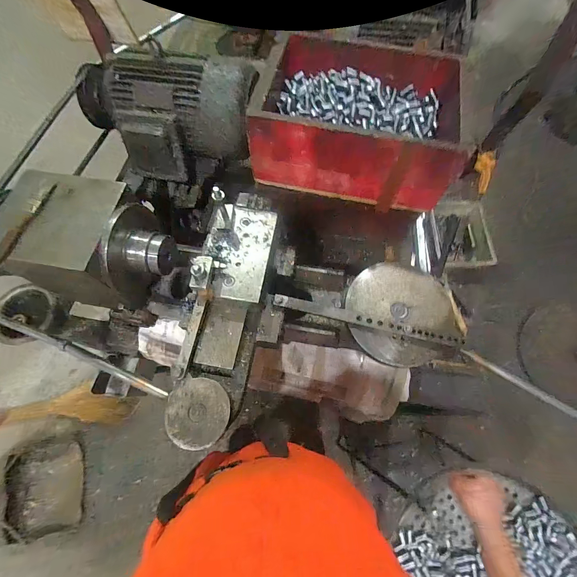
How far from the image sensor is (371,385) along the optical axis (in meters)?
0.630

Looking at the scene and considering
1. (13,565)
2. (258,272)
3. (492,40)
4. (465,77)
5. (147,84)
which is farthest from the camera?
(13,565)

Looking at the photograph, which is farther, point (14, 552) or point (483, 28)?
point (14, 552)

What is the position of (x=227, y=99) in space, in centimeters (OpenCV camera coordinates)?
(-12.2, -37.8, 61.1)

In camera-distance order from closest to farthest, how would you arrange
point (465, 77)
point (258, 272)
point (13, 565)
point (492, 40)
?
1. point (258, 272)
2. point (492, 40)
3. point (465, 77)
4. point (13, 565)

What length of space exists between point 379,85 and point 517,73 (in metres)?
0.307

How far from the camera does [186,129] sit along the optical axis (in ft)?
2.002

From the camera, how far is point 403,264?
740 millimetres

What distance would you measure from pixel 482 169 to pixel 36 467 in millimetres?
1858

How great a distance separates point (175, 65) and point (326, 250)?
490mm

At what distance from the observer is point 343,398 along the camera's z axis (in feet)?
2.132

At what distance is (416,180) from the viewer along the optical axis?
0.538 m

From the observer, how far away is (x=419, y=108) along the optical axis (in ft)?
1.920

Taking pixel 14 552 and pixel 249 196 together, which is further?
pixel 14 552

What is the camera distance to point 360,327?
0.526m

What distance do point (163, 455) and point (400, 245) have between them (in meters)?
1.247

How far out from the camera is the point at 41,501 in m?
1.188

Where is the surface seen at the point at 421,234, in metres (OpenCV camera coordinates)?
(0.328, -0.134, 0.754)

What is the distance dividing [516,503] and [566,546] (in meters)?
0.102

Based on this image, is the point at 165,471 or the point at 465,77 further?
the point at 165,471

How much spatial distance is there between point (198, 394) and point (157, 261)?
0.718ft

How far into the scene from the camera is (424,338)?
1.694ft

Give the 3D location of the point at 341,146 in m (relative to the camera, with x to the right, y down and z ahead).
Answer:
(0.096, -0.255, 0.550)
